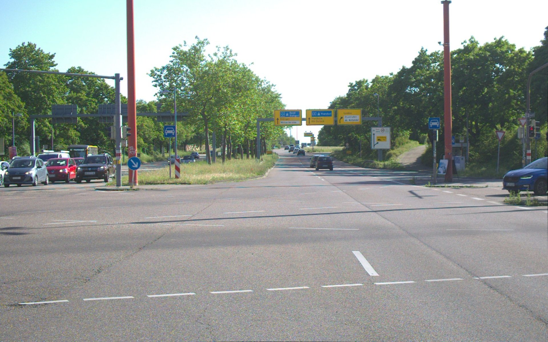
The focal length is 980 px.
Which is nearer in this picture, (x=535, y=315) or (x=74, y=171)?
(x=535, y=315)

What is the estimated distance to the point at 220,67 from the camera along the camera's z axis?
79.7 metres

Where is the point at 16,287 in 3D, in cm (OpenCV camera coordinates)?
(-304, 142, 1164)

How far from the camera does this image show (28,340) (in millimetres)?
8250

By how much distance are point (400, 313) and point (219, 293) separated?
2.28 meters

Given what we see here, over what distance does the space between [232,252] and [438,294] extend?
5142mm

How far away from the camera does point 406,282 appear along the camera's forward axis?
12.1m

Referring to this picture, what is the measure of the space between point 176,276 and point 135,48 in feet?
120

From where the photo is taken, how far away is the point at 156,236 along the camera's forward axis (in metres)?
18.2

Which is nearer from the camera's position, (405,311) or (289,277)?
(405,311)

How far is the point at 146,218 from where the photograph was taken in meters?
23.2

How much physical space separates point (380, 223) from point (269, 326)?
1266cm

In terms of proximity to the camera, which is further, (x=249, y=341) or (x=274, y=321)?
(x=274, y=321)

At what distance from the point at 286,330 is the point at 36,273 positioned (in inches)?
200

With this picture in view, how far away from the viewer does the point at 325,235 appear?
60.7ft

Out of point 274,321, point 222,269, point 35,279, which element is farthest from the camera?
point 222,269

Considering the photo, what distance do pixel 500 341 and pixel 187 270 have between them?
5.53 metres

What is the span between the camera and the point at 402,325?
9.03 m

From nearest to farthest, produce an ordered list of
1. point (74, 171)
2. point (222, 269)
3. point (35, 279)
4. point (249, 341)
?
point (249, 341) < point (35, 279) < point (222, 269) < point (74, 171)

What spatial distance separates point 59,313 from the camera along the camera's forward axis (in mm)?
9744

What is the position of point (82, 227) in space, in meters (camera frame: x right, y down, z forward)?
(-3.91, 1.24, 20.15)

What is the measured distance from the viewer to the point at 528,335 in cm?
859

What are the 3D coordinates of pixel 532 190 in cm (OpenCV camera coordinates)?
(986, 86, 3704)
